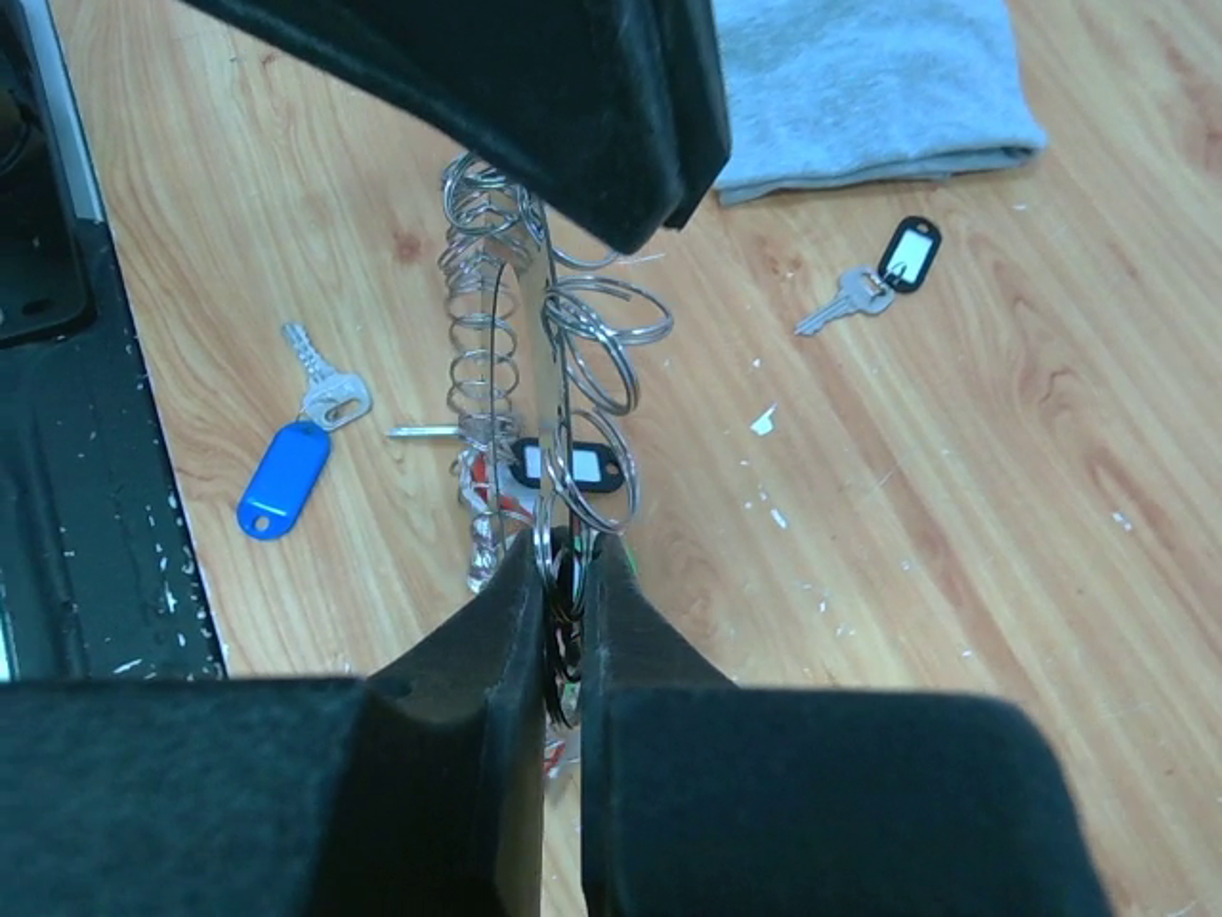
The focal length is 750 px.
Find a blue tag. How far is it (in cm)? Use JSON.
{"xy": [294, 459], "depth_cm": 28.3}
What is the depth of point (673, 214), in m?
0.087
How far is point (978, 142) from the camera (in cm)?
35.4
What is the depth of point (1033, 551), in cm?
30.5
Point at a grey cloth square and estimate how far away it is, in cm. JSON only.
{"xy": [850, 90], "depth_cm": 35.1}
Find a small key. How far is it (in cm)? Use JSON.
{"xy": [863, 291], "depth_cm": 34.3}
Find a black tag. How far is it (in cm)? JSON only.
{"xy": [909, 253], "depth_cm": 35.1}
